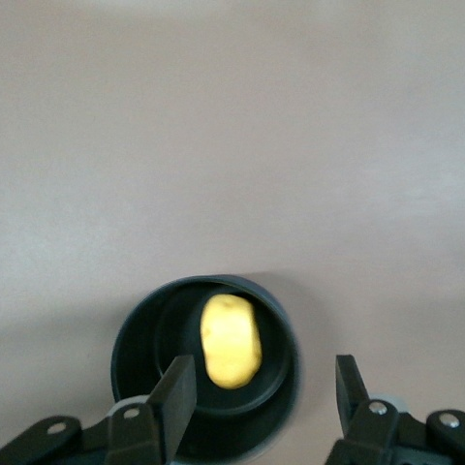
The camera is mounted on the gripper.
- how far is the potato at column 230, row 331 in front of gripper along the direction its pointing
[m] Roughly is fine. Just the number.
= 0.21
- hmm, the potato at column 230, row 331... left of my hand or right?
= left
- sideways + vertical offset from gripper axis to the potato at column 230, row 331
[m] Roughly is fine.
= left by 0.05; down by 0.06
